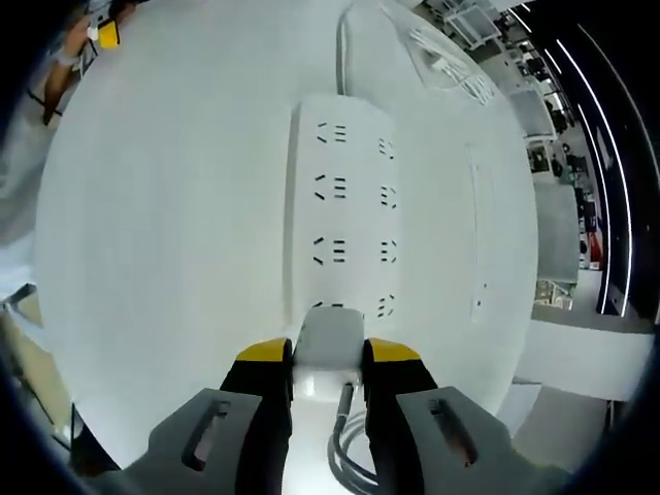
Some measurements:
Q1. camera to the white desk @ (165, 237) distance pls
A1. 0.123 m.

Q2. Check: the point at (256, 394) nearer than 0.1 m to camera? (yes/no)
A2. Yes.

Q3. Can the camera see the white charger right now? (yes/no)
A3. Yes.

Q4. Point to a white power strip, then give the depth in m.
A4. (345, 211), 0.147 m

